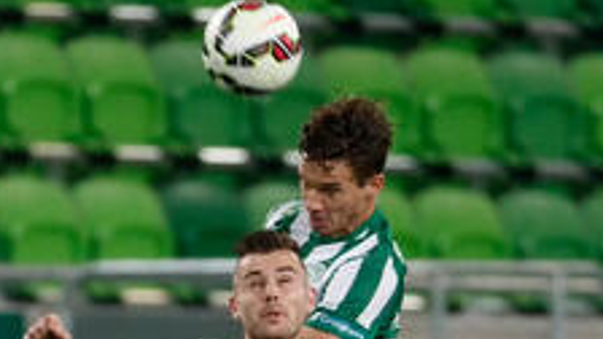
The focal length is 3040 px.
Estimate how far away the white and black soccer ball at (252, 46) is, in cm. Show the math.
Endpoints: (202, 46), (303, 46)
True size ≈ 28.0 cm
Size in the image = 303 - 202 = 101 px
Distance from the camera = focal length × true size / size in the image = 3040 × 28.0 / 101 = 842.8 cm
